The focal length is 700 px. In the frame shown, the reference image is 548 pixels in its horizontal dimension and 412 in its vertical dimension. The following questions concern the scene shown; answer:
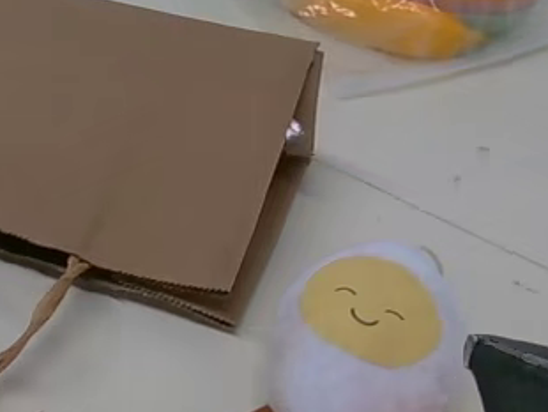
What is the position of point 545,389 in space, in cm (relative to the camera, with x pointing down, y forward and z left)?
(2.2, 8.6, -3.2)

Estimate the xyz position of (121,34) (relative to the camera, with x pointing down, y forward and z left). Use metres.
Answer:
(-0.080, 0.331, 0.072)

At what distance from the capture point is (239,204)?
0.292 metres

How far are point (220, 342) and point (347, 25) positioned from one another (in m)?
0.315

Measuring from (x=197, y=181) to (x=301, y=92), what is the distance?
2.65 inches

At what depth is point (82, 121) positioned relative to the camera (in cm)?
30.6

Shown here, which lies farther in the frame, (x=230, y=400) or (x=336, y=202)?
(x=336, y=202)

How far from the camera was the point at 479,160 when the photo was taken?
43.1cm

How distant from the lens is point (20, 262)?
28.8 centimetres

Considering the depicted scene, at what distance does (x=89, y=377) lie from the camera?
0.248 metres

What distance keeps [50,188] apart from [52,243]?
2.6cm

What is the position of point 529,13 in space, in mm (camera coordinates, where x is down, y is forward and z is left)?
(-152, 614, -200)

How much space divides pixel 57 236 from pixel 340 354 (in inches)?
5.05

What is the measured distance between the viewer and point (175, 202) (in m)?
0.290

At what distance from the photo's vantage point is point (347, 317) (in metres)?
0.228

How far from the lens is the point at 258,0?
56.4 cm

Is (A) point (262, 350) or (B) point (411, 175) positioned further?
(B) point (411, 175)

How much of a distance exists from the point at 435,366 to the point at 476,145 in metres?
0.243

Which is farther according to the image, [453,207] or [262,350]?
[453,207]

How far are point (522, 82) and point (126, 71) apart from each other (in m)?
0.320

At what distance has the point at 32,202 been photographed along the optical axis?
28.3 cm
